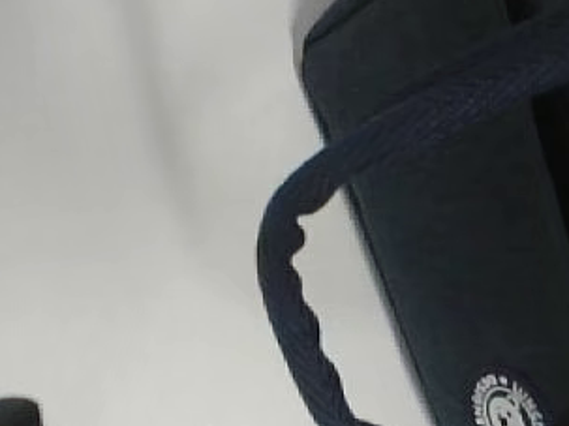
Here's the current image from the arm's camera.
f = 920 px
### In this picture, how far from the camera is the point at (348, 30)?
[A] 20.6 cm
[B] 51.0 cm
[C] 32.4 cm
C

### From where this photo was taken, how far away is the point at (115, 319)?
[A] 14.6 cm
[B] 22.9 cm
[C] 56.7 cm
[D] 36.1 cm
D

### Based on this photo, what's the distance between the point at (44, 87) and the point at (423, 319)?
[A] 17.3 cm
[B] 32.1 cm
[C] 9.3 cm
A

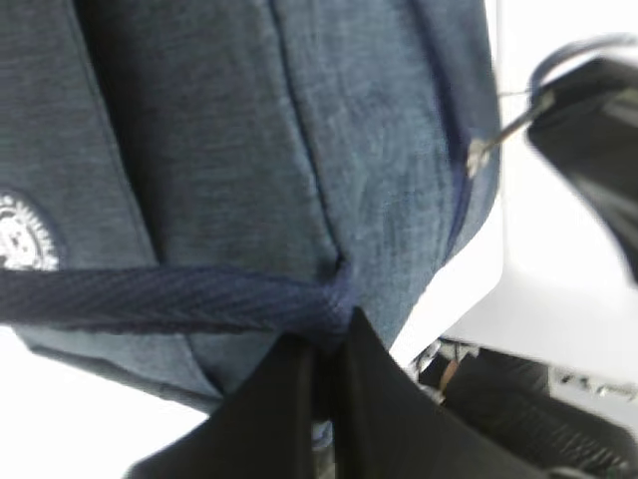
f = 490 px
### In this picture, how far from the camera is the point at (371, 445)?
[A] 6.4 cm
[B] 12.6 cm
A

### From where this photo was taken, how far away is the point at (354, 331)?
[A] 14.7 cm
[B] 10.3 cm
B

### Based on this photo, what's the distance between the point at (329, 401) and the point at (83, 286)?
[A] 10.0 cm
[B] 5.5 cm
B

